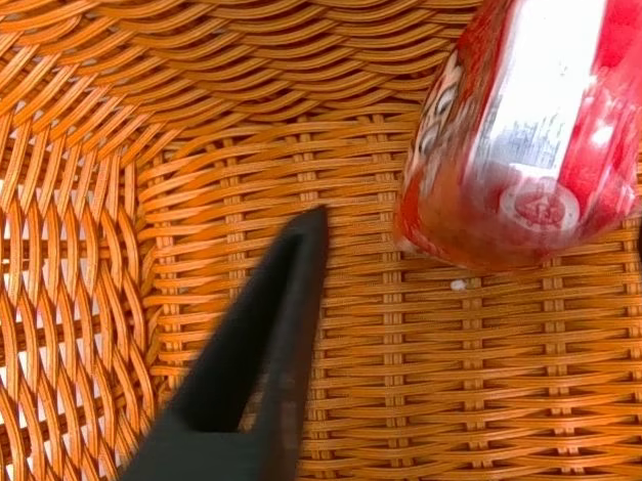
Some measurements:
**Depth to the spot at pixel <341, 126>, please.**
8.5 inches.

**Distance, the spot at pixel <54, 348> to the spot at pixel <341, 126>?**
4.2 inches.

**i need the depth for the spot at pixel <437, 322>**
7.8 inches.

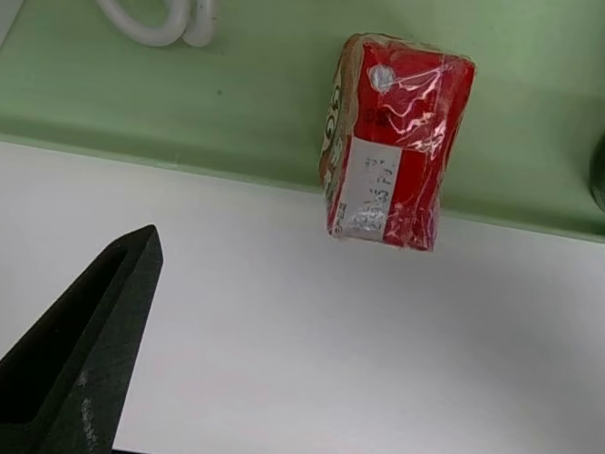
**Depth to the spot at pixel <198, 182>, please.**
9.3 inches.

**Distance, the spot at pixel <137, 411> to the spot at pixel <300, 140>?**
5.6 inches.

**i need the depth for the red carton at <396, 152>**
5.2 inches.

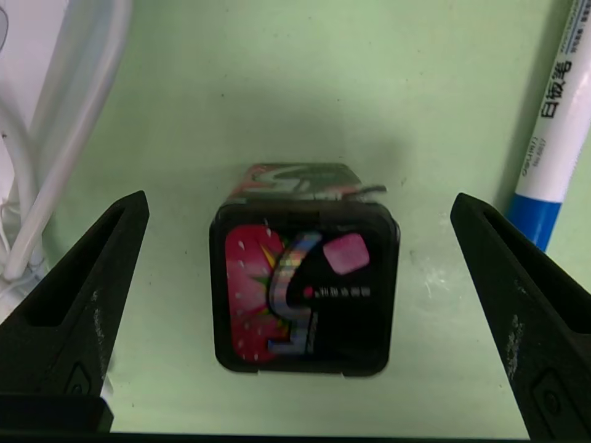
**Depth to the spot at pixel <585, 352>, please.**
3.0 inches.

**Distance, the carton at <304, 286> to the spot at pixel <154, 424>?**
6.4 inches.

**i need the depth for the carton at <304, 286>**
3.4 inches.

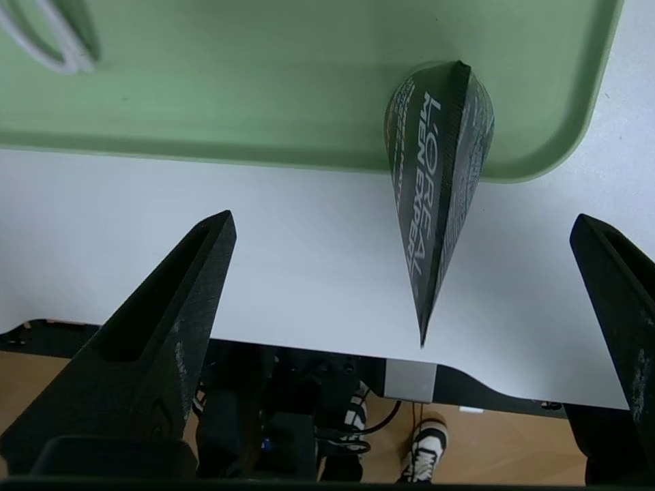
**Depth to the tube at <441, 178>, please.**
4.7 inches.

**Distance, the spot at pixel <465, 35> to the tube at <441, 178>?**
4.6 inches.

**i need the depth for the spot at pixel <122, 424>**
2.7 inches.

